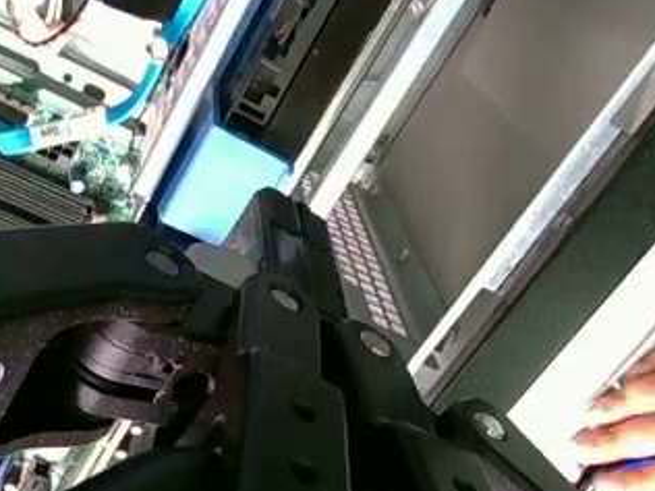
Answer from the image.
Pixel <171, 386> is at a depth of 11.2 centimeters.
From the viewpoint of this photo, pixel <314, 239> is 15.5 centimeters away.
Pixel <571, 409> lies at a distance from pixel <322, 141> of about 30.2 centimeters.
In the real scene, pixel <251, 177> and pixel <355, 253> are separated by 9.8 centimeters, point to point.
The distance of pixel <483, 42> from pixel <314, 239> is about 18.3 centimeters.
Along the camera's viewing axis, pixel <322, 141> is 19.2 centimeters out.
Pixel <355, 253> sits 28.1 centimeters from the camera.
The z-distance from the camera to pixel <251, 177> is 18.8 centimeters.
